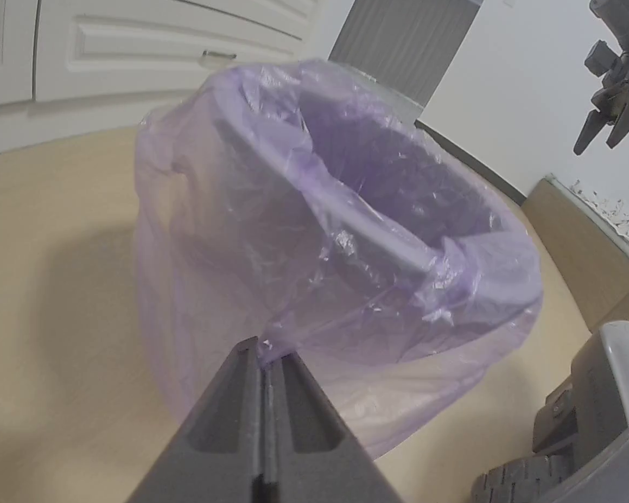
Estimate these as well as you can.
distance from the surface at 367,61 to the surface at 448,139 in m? 4.48m.
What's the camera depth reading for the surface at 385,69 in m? 5.22m.
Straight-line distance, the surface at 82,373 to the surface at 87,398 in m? 0.02m.
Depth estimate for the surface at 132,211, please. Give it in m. 0.33m.
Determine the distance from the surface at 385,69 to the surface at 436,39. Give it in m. 1.26m.
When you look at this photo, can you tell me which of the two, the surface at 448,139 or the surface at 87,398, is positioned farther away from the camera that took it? The surface at 448,139.
